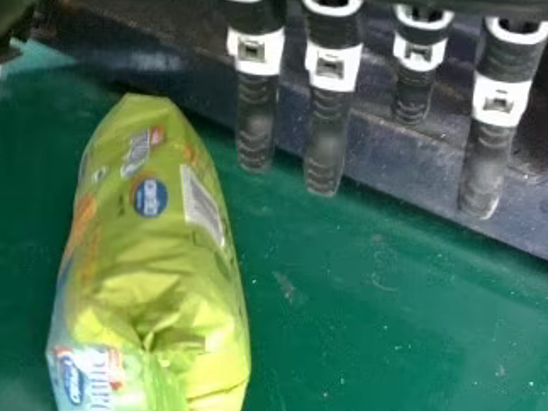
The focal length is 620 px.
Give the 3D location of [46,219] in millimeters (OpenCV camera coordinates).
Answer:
(-90, 7, 241)

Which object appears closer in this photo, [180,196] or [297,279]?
[180,196]

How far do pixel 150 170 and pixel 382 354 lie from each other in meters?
0.10

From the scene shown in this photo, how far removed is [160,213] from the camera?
16.0 cm

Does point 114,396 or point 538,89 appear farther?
point 538,89

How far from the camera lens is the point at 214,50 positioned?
34.3 centimetres

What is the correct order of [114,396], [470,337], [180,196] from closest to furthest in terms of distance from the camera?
[114,396] < [180,196] < [470,337]

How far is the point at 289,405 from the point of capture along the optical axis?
0.613 feet

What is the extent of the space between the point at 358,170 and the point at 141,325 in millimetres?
200

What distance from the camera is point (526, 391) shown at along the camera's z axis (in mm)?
212

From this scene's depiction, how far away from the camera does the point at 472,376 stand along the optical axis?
8.47 inches

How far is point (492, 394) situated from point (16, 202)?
19.6 centimetres

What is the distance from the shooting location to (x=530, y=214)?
28.0cm

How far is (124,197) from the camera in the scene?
169 millimetres

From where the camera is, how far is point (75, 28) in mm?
375

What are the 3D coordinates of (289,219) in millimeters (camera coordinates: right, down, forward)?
(7, 7, 295)

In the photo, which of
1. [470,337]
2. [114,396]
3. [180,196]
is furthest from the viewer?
[470,337]

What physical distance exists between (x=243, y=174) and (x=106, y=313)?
0.640 ft

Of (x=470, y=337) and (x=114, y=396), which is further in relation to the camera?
(x=470, y=337)

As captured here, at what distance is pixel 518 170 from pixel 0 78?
0.965 feet

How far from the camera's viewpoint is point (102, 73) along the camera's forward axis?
37.6 cm

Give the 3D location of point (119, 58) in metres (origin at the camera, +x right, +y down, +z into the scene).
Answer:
(-0.095, -0.087, 0.367)

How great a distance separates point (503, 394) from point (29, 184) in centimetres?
20.6
